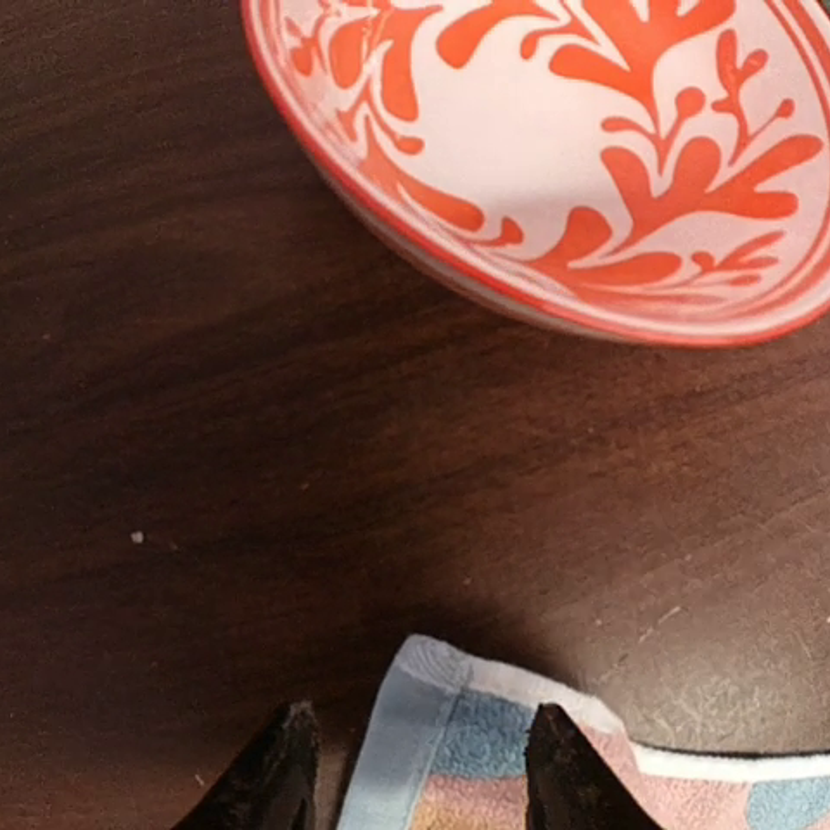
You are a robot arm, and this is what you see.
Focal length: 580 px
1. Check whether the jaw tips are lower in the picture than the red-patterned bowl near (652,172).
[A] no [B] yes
[B]
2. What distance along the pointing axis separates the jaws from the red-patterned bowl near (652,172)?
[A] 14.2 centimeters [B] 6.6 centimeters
[B]
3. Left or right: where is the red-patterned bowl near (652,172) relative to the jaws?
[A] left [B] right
[B]
